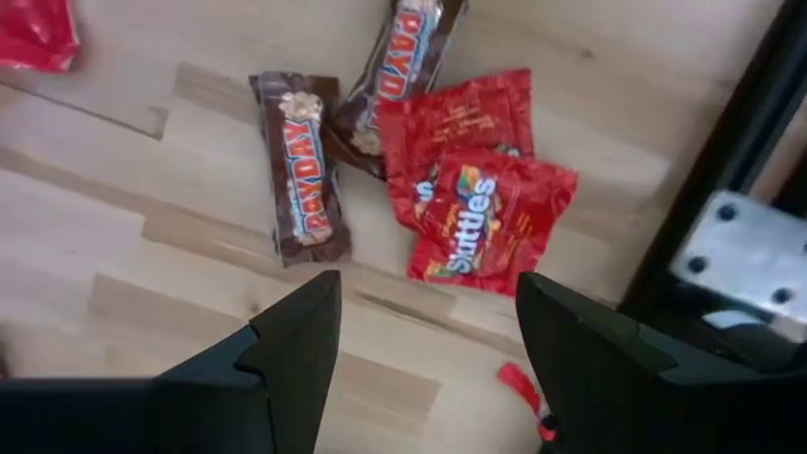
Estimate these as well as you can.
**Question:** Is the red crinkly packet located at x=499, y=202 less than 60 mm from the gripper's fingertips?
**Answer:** No

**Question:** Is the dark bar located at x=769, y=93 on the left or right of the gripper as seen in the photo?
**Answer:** I'm going with right.

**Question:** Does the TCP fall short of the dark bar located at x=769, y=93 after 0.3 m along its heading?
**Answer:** No

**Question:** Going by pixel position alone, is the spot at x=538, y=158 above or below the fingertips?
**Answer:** In the frame, the spot at x=538, y=158 is above the fingertips.

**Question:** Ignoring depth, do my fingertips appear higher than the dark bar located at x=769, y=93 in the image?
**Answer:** No.

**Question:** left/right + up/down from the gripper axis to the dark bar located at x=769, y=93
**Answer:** Shift 173 mm to the right and 45 mm up.

